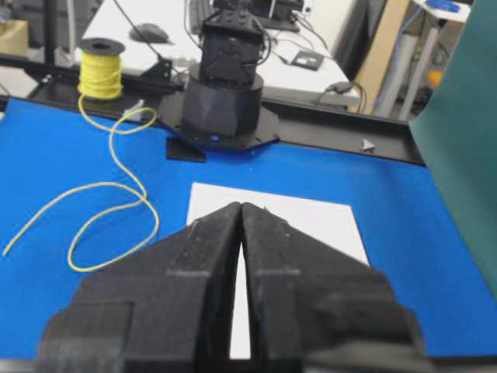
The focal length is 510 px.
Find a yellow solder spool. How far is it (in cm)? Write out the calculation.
Location: (102, 68)
Endpoints: (99, 100), (102, 38)
Apparent span = √((102 − 99)² + (100 − 38)²) = 62 px
Real span ≈ 9.9 cm
Distance = focal length × real span / apparent span = 510 × 9.9 / 62 = 81.4 cm
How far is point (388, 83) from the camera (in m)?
2.591
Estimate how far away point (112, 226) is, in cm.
56.0
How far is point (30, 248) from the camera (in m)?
0.513
